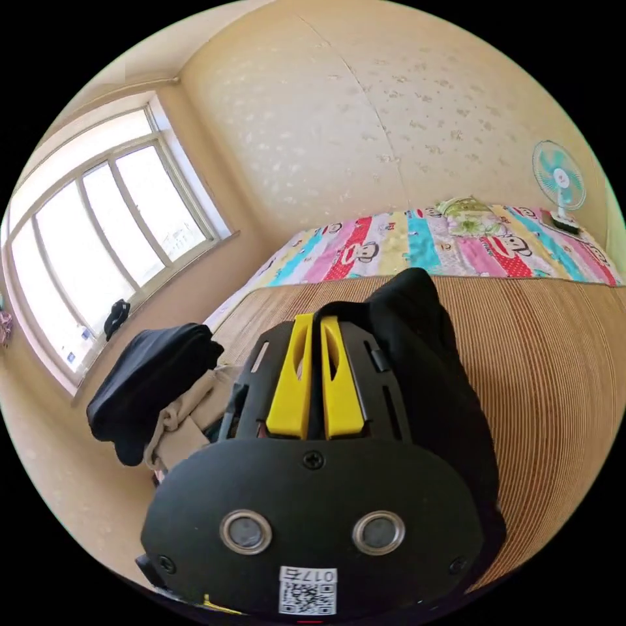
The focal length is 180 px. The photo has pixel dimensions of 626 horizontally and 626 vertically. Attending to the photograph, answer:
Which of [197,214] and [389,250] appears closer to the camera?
[389,250]

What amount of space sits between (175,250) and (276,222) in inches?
35.37

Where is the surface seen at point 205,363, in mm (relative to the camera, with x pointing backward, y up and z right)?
(-358, -97, -233)

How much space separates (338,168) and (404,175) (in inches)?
16.58

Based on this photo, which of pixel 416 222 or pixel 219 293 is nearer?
pixel 416 222

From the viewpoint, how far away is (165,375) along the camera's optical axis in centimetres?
27.5

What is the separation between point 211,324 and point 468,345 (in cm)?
93.7

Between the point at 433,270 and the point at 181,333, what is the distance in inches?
27.48

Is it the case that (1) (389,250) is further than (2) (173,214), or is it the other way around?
(2) (173,214)

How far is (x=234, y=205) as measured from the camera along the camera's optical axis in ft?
4.492

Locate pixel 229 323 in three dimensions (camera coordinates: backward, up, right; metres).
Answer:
(-0.728, -0.019, -0.341)

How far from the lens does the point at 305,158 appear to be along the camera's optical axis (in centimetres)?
96.5

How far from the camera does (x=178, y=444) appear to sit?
237 millimetres

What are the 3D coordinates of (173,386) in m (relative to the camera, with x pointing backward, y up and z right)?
(-0.285, -0.131, -0.268)

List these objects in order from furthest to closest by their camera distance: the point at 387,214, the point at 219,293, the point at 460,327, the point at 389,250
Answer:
the point at 219,293
the point at 387,214
the point at 389,250
the point at 460,327

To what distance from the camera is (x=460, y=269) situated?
1.428 feet

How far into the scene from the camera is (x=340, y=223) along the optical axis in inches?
46.17

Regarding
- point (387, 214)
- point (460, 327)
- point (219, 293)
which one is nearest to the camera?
point (460, 327)

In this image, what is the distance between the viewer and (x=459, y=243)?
0.527m

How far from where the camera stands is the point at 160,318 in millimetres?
1007

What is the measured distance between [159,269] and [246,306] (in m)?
0.991

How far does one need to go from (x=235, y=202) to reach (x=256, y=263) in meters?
0.609

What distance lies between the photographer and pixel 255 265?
1573mm
